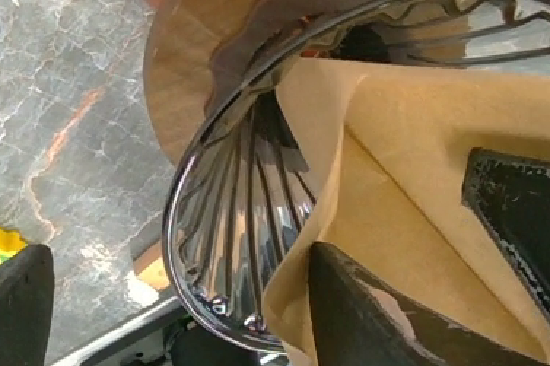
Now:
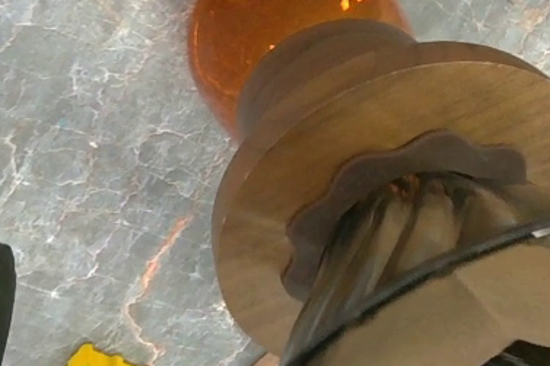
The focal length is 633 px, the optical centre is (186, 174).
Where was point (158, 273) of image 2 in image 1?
[64, 147]
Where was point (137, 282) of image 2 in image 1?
[43, 154]
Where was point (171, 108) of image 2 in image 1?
out of view
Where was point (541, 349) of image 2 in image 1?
on the gripper
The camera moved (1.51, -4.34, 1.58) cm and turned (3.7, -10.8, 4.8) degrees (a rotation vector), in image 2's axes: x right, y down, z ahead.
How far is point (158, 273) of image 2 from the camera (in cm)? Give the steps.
Match in image 1: (64, 147)
Lens distortion: small
Without the rotation = (64, 147) rotated by (-3.7, 10.8, -4.8) degrees = (185, 193)
Parallax in y = 193 - 273 = -80 px
Pixels from centre = 193 - 174 = 19 px
Depth = (focal length * move down - pixels from centre * move ahead) / parallax = (633 * (-4.34) - 19 * 1.58) / (-80) = (-2747.22 - 30.02) / (-80) = -2777.24 / (-80) = 34.7 cm
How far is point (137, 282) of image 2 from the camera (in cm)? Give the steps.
Match in image 1: (43, 154)
Lens distortion: small
Without the rotation = (43, 154) rotated by (-3.7, 10.8, -4.8) degrees = (165, 202)
Parallax in y = 202 - 282 = -80 px
Pixels from centre = 202 - 174 = 28 px
Depth = (focal length * move down - pixels from centre * move ahead) / parallax = (633 * (-4.34) - 28 * 1.58) / (-80) = (-2747.22 - 44.24) / (-80) = -2791.46 / (-80) = 34.9 cm
